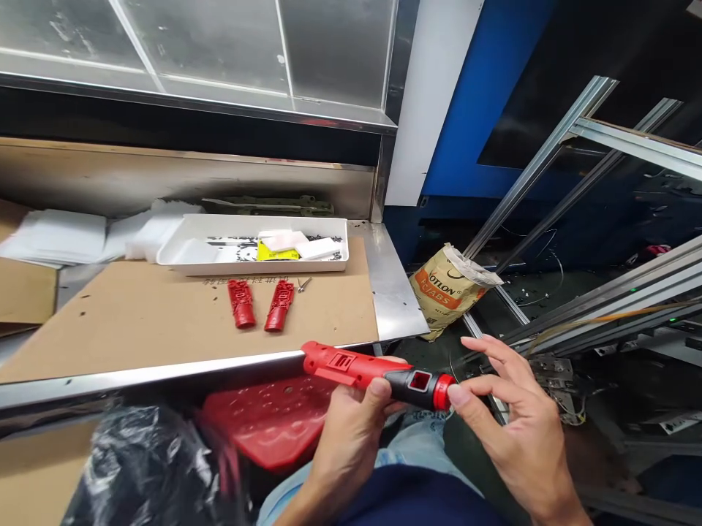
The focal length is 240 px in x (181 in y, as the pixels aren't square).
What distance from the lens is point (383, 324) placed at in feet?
1.797

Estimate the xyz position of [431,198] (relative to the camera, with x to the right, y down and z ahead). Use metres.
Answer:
(0.318, -0.343, 0.902)

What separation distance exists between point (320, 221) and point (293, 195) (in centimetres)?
11.8

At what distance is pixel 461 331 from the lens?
123.2 centimetres

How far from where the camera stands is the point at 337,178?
28.35 inches

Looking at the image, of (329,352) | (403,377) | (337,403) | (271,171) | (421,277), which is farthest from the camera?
(421,277)

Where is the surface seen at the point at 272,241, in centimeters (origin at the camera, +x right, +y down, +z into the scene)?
(-19.2, -7.5, 69.8)

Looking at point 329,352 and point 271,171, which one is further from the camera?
point 271,171

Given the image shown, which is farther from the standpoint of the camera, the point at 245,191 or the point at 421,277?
the point at 421,277

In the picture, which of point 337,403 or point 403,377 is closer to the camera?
point 403,377

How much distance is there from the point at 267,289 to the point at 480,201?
0.887m

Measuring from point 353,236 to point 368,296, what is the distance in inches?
11.69

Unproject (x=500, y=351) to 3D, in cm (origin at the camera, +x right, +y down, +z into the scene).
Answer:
(12.9, 10.4, 18.4)

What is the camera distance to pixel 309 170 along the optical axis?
0.702 m

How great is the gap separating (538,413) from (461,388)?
54 millimetres

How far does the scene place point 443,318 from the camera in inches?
43.04

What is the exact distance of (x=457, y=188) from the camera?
786mm

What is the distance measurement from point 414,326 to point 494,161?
78.7cm

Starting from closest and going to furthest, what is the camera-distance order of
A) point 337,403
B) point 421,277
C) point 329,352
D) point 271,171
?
point 337,403, point 329,352, point 271,171, point 421,277

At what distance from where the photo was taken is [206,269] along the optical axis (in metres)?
0.684

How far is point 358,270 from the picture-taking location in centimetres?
67.5

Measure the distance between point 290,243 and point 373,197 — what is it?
321mm

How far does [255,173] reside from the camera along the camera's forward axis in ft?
2.363
